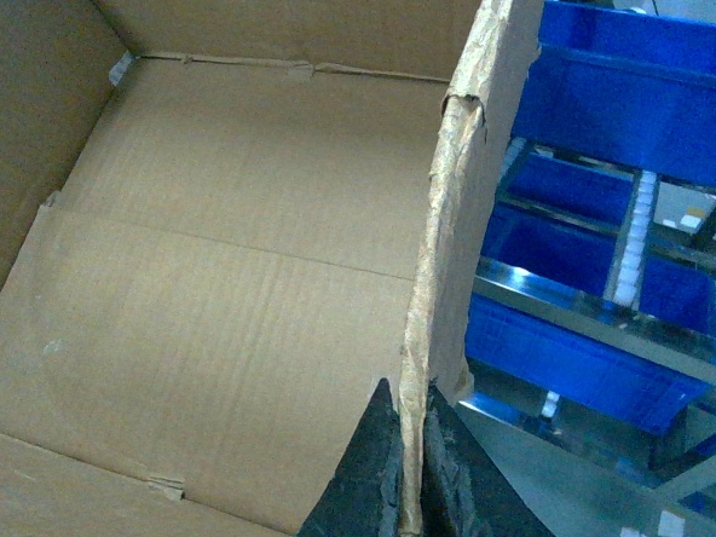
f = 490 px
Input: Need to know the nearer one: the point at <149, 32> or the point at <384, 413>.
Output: The point at <384, 413>
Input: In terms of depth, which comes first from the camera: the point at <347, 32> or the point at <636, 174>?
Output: The point at <347, 32>
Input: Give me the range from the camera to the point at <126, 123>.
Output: About 36.4 cm
